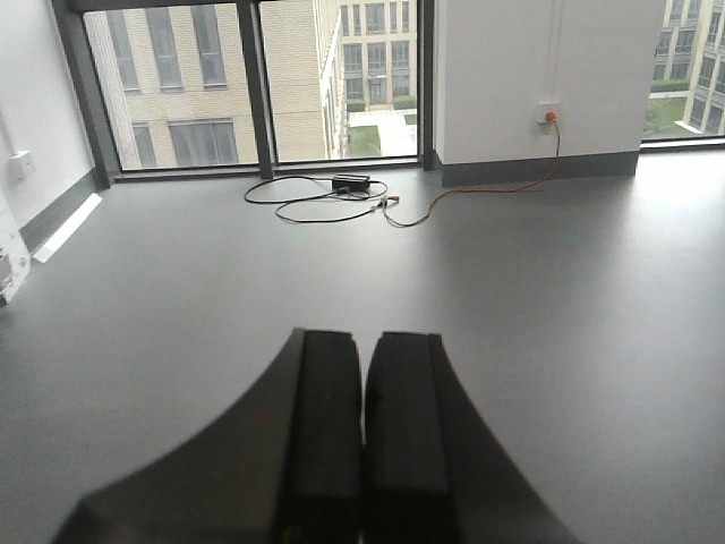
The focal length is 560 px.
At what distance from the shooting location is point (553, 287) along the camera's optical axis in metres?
1.763

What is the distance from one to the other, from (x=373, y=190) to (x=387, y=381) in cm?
250.1

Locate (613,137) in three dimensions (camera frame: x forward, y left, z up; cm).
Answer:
(250.6, -117.5, 48.1)

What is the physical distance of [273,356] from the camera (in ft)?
5.080

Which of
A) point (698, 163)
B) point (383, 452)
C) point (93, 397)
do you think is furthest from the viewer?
point (698, 163)

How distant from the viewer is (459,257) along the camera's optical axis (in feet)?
6.460

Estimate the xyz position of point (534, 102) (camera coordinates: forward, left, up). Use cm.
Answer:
(244.7, -80.4, 62.4)

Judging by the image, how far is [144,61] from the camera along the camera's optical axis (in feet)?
8.970

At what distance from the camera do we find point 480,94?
96.04 inches

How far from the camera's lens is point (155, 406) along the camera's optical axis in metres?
1.401

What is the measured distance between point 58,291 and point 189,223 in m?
0.610

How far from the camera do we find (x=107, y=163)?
2797 mm

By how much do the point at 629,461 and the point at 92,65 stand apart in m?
2.724

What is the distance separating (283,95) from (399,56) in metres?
0.590

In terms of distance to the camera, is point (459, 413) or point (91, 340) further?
point (91, 340)

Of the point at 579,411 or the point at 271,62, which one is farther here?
the point at 271,62

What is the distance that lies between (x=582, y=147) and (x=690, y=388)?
143.5cm

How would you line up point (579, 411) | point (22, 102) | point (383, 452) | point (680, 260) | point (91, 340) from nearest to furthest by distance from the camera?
point (383, 452) → point (579, 411) → point (91, 340) → point (680, 260) → point (22, 102)

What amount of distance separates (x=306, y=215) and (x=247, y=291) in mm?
612

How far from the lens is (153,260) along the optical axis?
83.44 inches

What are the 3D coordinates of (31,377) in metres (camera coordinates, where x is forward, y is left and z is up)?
(1.532, 0.868, -0.361)

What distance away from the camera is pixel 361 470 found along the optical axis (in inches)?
3.62

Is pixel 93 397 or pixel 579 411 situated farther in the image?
pixel 93 397
